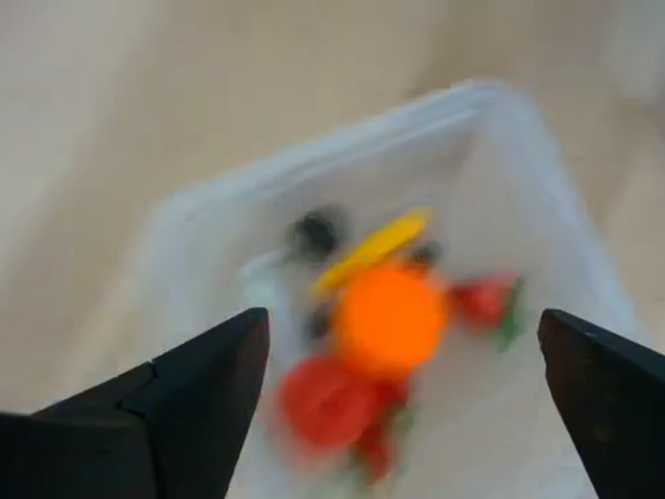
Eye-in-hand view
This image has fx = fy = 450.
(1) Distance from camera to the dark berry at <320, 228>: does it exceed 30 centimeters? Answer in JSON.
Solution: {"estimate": false}
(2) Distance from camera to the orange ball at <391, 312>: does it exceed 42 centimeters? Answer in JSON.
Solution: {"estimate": false}
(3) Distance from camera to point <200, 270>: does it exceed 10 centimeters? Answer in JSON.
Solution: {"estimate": true}
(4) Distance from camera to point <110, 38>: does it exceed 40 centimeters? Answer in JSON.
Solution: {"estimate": false}
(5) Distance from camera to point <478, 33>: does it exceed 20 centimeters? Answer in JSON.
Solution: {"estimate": true}
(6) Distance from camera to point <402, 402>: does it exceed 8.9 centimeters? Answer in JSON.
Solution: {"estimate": true}
